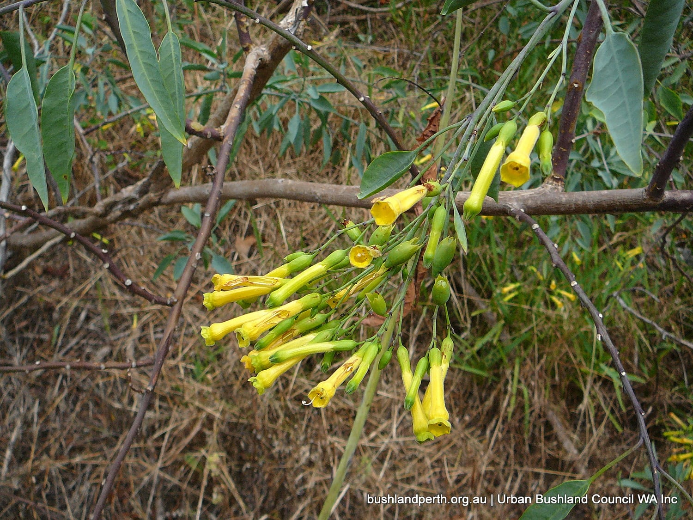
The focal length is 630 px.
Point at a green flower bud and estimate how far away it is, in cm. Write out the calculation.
Position in the image: (434, 234)
Opposite edges: (425, 267), (443, 206)
Size in the image = √((443 − 425)² + (267 − 206)²) = 64 px
Actual size ≈ 2.2 cm
Distance = focal length × actual size / size in the image = 630 × 2.2 / 64 = 21.7 cm
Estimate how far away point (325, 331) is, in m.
0.249
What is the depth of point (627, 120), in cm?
18.4
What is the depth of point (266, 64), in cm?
38.1
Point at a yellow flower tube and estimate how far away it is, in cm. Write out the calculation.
Position in the image: (417, 403)
Opposite edges: (400, 346), (425, 442)
Size in the image = √((425 − 400)² + (442 − 346)²) = 99 px
Actual size ≈ 4.0 cm
Distance = focal length × actual size / size in the image = 630 × 4.0 / 99 = 25.5 cm
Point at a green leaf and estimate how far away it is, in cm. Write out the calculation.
Position in the image: (179, 100)
Opposite edges: (170, 31), (176, 186)
Size in the image = √((176 − 170)² + (186 − 31)²) = 155 px
Actual size ≈ 5.5 cm
Distance = focal length × actual size / size in the image = 630 × 5.5 / 155 = 22.4 cm
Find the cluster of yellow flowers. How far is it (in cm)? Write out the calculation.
Position in the image: (361, 287)
Opposite edges: (251, 381), (550, 145)
Size in the image = √((550 − 251)² + (381 − 145)²) = 381 px
Actual size ≈ 15.2 cm
Distance = focal length × actual size / size in the image = 630 × 15.2 / 381 = 25.1 cm
